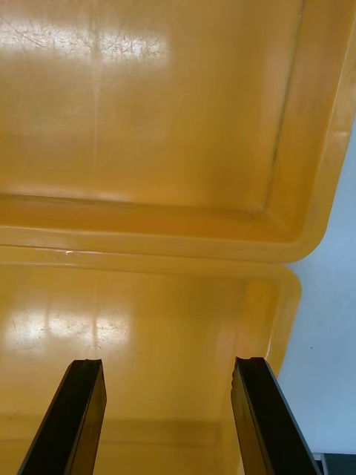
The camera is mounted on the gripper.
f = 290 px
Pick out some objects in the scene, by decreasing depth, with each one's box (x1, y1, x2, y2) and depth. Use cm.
yellow plastic tray: [0, 248, 300, 475], 30.5 cm
yellow plastic tray: [0, 0, 356, 261], 24.0 cm

